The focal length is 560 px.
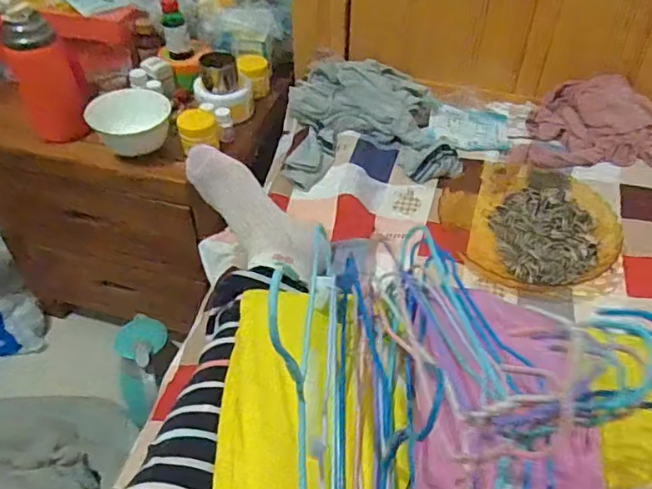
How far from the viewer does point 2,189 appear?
117.0 centimetres

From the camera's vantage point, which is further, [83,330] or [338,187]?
[83,330]

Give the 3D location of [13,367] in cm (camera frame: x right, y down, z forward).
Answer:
(-68.5, 27.5, 126.5)

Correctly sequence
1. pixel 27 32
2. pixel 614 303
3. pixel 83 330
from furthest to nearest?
pixel 83 330 → pixel 27 32 → pixel 614 303

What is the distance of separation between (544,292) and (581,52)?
1.635 ft

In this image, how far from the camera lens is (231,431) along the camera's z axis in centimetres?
44.1

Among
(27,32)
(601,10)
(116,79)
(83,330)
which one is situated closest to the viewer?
(27,32)

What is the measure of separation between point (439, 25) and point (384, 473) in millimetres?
836

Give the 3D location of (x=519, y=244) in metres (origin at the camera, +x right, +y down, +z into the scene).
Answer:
(0.286, 0.002, 0.818)

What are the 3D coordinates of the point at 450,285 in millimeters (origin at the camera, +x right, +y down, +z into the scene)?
(109, 37, 483)

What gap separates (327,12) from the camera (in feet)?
3.43

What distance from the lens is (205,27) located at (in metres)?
1.07

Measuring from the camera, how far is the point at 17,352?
127.1 cm

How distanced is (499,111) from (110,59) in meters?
0.70

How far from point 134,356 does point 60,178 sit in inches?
17.27

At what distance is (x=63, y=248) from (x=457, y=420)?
113.3cm

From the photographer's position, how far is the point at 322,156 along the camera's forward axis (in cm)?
89.2

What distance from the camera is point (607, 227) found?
0.80 m

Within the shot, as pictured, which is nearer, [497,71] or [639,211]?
[639,211]

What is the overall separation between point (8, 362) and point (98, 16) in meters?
0.75

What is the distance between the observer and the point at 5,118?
100.2 centimetres

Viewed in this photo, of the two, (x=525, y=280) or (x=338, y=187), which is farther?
(x=338, y=187)

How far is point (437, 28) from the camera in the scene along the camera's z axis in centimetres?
102.8
